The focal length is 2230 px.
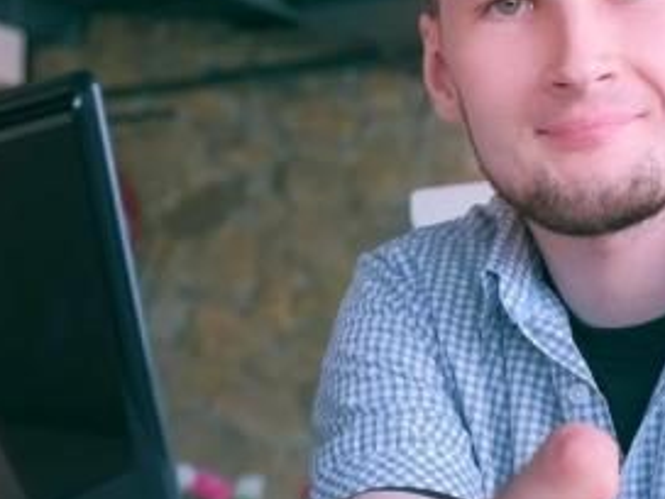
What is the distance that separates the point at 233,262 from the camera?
10.1 meters

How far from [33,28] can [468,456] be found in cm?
878

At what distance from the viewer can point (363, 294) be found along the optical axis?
1.54 m

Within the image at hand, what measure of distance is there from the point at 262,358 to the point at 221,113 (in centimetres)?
116

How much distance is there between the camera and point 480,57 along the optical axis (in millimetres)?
1363

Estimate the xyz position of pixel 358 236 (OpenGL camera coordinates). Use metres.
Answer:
(0.12, 0.06, -10.02)

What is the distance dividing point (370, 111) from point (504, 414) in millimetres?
8676

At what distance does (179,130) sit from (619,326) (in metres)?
8.90

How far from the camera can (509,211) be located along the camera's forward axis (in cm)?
152

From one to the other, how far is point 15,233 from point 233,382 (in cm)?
927

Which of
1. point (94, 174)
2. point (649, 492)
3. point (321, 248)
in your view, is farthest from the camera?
point (321, 248)

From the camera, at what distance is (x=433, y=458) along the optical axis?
1.39m

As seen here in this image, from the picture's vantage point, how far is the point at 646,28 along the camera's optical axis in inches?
53.1

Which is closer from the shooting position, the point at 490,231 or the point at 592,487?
the point at 592,487

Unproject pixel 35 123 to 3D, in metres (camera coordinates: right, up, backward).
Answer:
(-0.09, 0.04, -0.69)

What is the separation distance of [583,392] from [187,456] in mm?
8840

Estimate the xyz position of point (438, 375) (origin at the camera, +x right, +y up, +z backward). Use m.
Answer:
(0.07, -0.08, -1.46)

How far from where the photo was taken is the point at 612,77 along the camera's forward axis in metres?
1.34

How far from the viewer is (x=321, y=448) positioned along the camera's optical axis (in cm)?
146

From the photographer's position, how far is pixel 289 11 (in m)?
9.49

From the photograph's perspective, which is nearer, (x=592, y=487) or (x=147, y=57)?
(x=592, y=487)

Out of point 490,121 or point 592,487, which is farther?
point 490,121

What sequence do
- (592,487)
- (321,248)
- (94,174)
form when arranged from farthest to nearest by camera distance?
(321,248) → (592,487) → (94,174)
